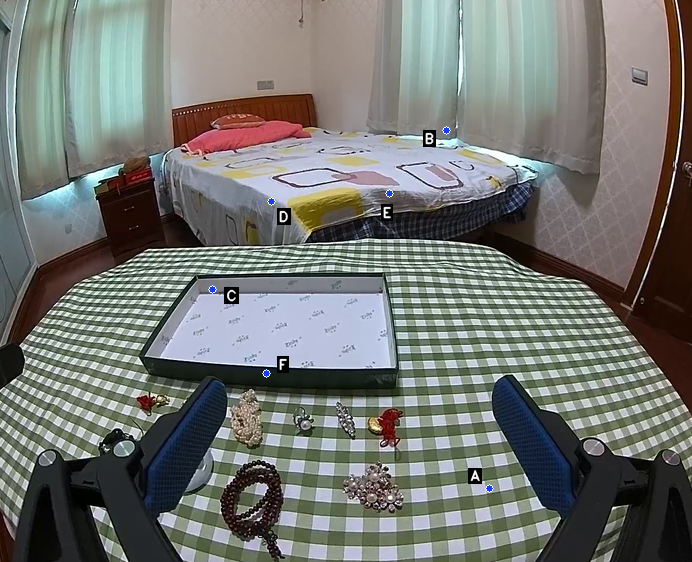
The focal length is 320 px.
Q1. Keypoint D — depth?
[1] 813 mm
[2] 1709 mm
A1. 1

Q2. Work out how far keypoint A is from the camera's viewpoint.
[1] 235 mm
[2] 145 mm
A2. 1

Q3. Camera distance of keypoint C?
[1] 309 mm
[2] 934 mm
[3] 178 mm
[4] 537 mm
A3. 4

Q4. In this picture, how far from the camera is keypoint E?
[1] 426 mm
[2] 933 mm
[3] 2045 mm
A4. 2

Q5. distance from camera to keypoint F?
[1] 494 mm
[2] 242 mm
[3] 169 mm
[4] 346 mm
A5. 4

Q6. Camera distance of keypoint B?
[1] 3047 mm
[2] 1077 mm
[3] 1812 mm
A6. 3

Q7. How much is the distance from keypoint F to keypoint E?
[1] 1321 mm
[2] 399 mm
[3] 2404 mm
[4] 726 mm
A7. 4

